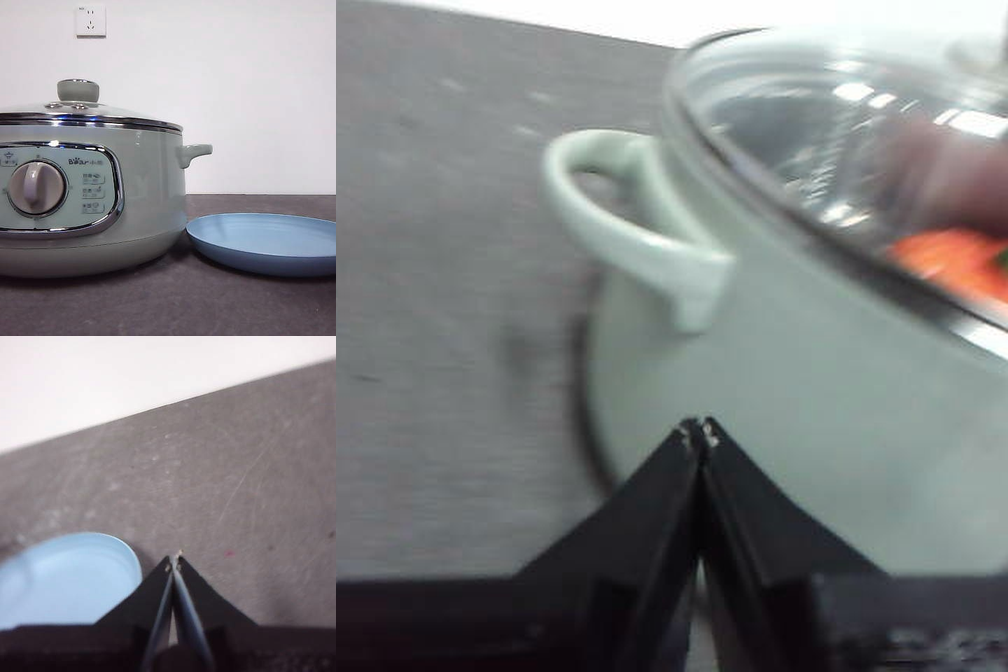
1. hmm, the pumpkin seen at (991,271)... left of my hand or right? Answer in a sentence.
The side of the gripper that the pumpkin seen at (991,271) is on is the right.
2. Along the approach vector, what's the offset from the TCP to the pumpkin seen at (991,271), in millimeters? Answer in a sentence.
In the pointing direction, the distance still to close between the jaws and the pumpkin seen at (991,271) is 127 mm.
